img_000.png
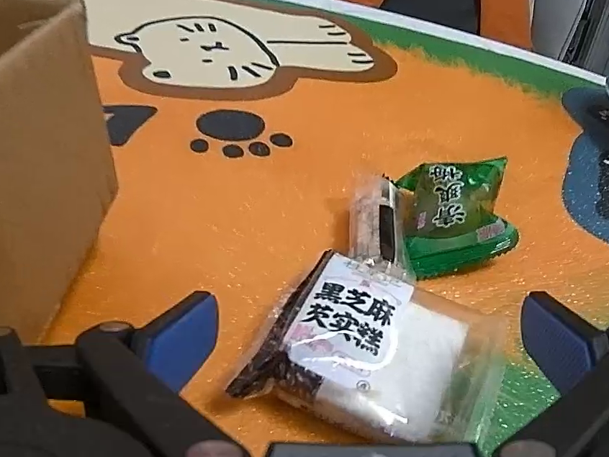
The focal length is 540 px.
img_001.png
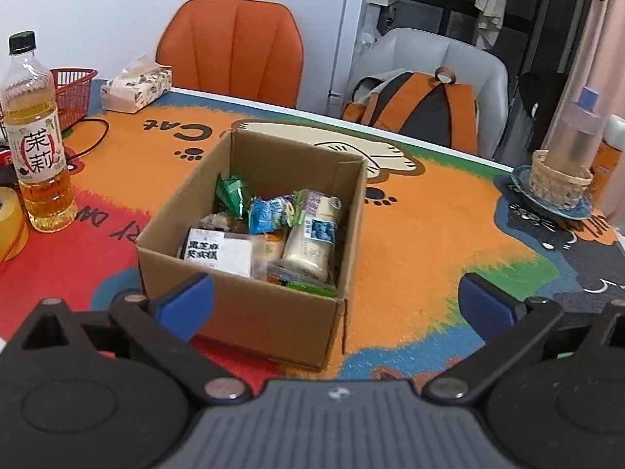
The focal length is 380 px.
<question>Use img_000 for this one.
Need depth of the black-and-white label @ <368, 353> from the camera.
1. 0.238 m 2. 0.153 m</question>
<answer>2.</answer>
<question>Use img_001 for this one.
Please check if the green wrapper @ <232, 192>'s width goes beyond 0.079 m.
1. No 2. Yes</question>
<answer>1.</answer>
